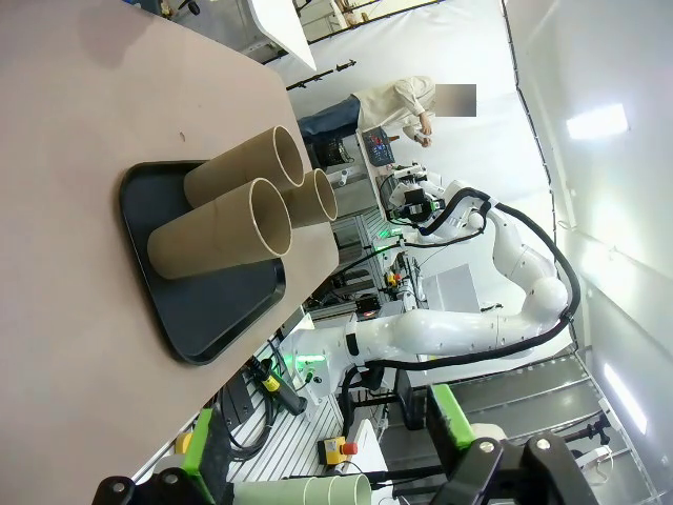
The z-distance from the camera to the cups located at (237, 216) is 35.8 cm.
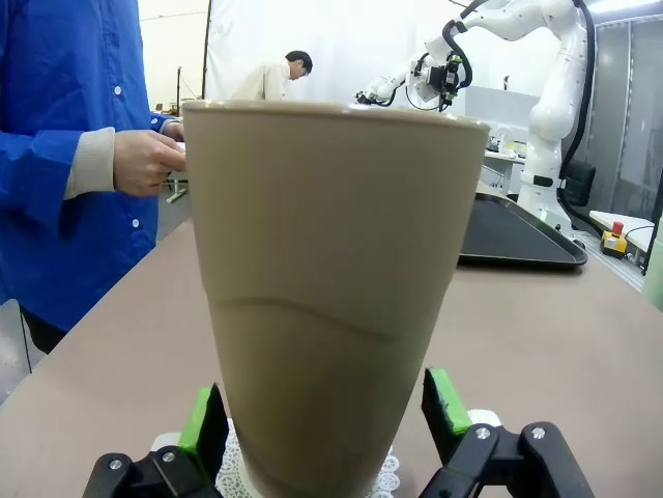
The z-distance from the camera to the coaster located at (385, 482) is 15.5 cm.
